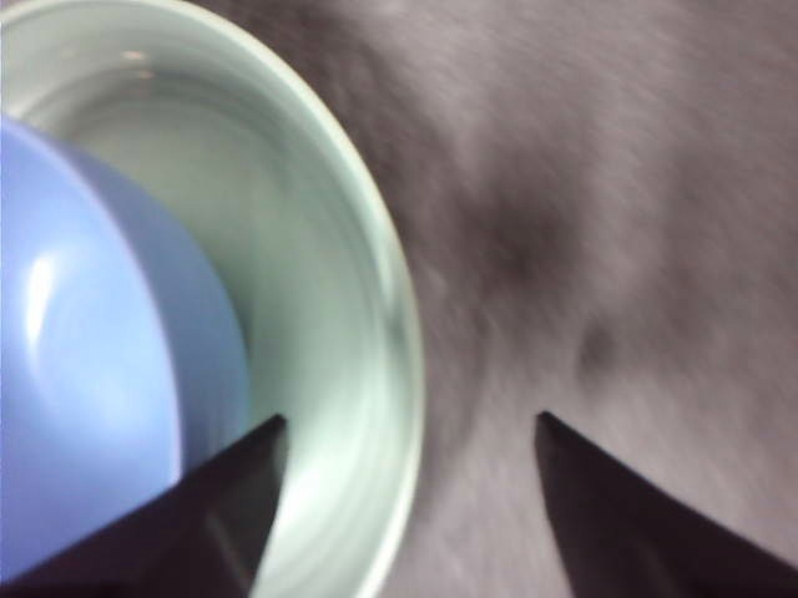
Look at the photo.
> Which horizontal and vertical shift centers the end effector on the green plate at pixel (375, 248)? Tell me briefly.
0.9 centimetres to the left and 3.1 centimetres up, roughly.
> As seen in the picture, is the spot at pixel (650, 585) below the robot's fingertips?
Yes.
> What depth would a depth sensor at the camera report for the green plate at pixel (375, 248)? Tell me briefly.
It's about 14.5 centimetres away.
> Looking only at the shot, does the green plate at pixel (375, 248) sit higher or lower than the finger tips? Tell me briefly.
The green plate at pixel (375, 248) is higher in the shot.
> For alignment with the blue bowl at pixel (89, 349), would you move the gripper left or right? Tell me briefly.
The blue bowl at pixel (89, 349)? left.
